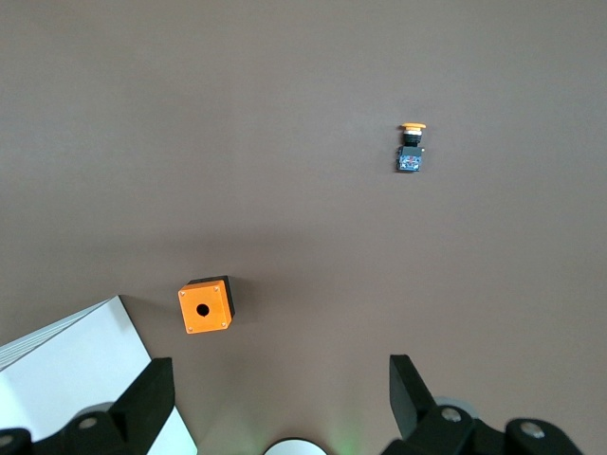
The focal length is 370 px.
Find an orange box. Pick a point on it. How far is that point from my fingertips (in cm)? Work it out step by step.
Where the fingertips would meet: pixel (281, 362), depth ≈ 16.4 cm
Orange box: pixel (205, 299), depth ≈ 61.2 cm
Ahead = object depth - fingertip depth = 61.2 - 16.4 = 44.8 cm
Right of the fingertips ≈ -15.7 cm
Down from the fingertips ≈ 5.7 cm
Total distance = sqrt(ahead^2 + right^2 + down^2) = sqrt(44.8^2 + (-15.7)^2 + 5.7^2) = 47.8 cm
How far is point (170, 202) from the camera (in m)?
0.652
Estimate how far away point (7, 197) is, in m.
0.659
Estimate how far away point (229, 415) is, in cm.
71.3
